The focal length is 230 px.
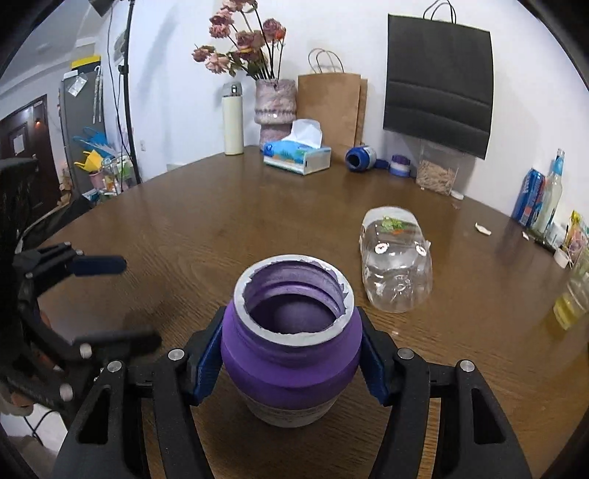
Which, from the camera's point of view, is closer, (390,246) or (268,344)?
(268,344)

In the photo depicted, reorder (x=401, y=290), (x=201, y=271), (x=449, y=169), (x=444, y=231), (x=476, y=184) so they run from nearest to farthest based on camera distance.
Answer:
1. (x=401, y=290)
2. (x=201, y=271)
3. (x=444, y=231)
4. (x=449, y=169)
5. (x=476, y=184)

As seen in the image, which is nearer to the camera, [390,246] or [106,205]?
[390,246]

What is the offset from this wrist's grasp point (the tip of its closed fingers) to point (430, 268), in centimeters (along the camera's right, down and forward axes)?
(11.5, -2.2, 3.3)

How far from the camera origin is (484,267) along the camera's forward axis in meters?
0.240

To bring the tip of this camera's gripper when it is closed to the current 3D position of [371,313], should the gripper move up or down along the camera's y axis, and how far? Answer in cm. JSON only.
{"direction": "down", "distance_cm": 2.0}

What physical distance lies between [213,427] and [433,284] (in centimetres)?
25.0

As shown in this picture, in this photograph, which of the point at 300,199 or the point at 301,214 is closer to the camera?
the point at 301,214

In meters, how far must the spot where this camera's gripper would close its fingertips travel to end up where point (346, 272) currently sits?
0.118

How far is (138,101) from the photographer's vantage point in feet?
3.499

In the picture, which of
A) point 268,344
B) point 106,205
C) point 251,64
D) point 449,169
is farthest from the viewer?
point 251,64

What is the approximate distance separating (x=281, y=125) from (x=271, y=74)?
0.168 m

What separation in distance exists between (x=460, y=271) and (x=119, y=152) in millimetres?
2366

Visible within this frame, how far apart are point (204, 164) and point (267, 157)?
188 millimetres

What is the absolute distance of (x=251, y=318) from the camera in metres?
0.067

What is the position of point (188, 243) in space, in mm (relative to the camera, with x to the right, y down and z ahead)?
(-129, -9, 266)

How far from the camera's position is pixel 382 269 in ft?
0.562

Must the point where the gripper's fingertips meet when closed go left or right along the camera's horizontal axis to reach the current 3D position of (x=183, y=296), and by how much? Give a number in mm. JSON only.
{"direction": "left", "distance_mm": 104}

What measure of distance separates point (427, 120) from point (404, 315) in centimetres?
42.7

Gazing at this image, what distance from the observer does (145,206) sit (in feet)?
1.180

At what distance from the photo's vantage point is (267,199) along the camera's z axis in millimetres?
370

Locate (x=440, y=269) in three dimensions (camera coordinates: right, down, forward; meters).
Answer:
(0.185, 0.024, 0.236)

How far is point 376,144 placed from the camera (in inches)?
22.54

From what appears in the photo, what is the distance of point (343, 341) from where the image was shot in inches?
3.00

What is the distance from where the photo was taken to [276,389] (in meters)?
0.067

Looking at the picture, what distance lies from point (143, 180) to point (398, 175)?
1.822 m

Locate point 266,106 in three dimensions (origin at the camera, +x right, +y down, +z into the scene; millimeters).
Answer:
(-71, -416, 561)
